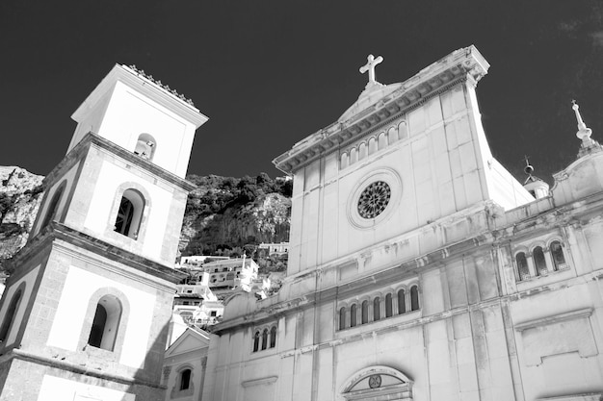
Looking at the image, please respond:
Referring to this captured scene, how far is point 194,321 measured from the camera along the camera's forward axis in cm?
7494

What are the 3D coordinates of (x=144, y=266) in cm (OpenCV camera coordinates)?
(-593, 250, 1900)

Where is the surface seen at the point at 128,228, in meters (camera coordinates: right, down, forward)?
(-6.99, 1.13, 20.42)

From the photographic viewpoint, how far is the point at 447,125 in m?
19.9

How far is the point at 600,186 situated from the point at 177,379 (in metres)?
19.9

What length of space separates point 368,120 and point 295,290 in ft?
27.5

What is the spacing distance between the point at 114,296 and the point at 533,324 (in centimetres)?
1359

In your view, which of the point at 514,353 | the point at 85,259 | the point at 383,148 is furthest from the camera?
the point at 383,148

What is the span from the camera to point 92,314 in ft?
55.6

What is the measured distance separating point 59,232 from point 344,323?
34.4ft

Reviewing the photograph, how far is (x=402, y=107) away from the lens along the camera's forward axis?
22094mm

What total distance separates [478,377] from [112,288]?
12350 millimetres

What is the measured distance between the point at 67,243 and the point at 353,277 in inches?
406

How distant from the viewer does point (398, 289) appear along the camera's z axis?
57.8 feet

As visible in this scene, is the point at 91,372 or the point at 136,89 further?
the point at 136,89

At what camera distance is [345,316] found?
18.8 metres

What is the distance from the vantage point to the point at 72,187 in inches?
747

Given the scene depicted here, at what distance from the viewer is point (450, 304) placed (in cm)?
1584

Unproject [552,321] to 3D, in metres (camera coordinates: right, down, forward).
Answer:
(6.72, 3.25, 13.52)

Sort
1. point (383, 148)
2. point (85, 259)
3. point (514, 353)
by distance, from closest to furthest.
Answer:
point (514, 353)
point (85, 259)
point (383, 148)

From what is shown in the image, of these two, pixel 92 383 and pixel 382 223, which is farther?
pixel 382 223

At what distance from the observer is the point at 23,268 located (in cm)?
1869

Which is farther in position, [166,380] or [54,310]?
[166,380]
